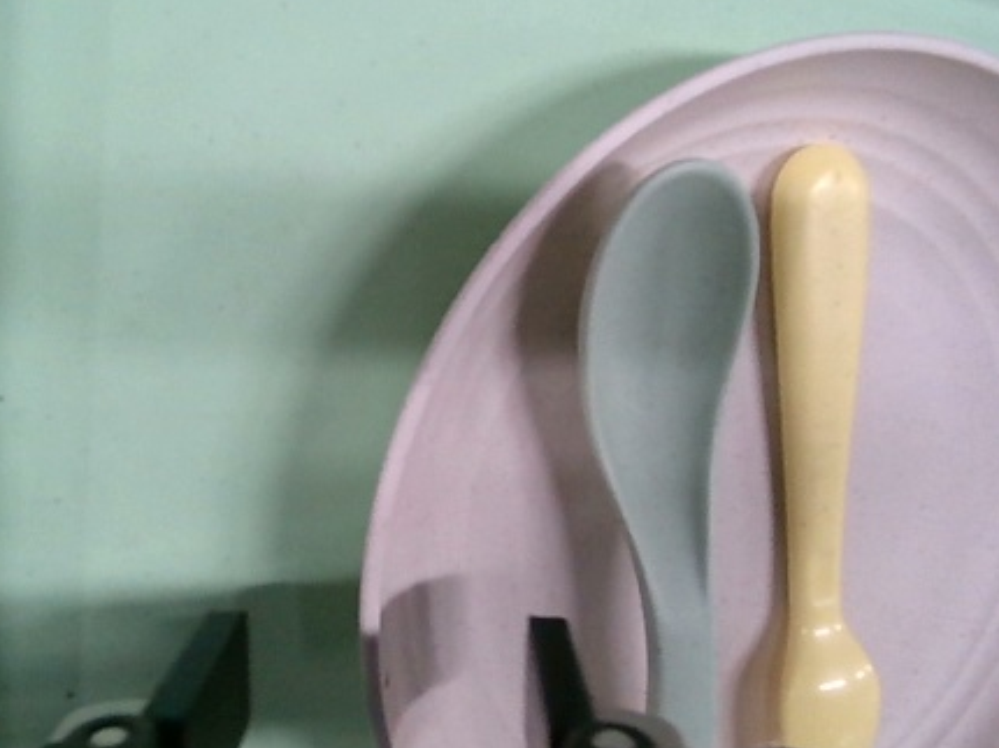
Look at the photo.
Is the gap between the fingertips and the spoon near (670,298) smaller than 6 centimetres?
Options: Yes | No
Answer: No
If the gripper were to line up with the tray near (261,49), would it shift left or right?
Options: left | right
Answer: left
